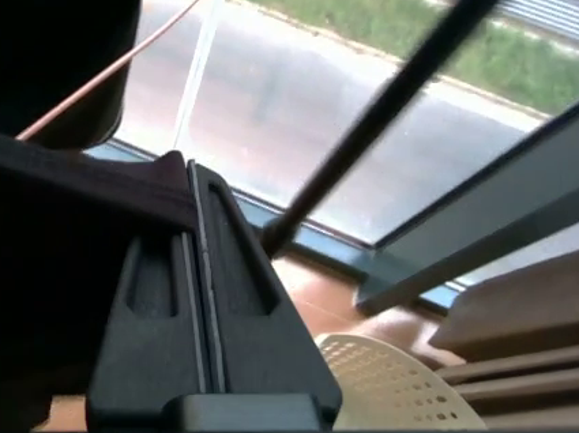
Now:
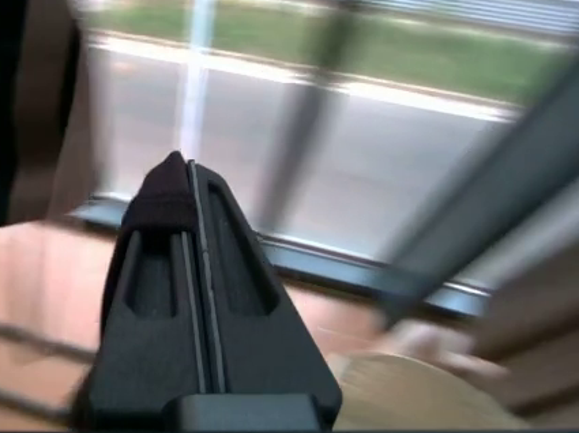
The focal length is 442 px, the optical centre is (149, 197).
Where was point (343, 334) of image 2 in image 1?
[326, 311]
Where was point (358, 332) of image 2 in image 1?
[340, 311]
